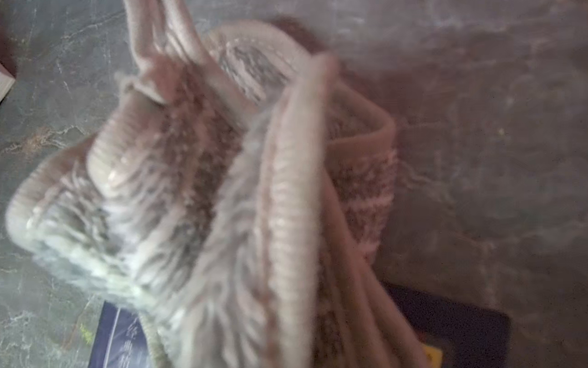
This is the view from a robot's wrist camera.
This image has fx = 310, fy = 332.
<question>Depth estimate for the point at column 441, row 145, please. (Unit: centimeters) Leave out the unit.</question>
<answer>11.0</answer>
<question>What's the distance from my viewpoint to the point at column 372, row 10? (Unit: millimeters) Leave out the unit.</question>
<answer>125</answer>
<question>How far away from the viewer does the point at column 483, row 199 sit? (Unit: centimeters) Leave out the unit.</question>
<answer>10.4</answer>
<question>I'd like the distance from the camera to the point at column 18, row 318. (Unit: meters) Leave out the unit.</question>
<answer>0.131</answer>
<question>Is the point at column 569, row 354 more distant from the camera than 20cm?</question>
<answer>no</answer>
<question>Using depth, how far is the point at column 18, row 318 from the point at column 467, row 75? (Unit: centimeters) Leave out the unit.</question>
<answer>21.7</answer>
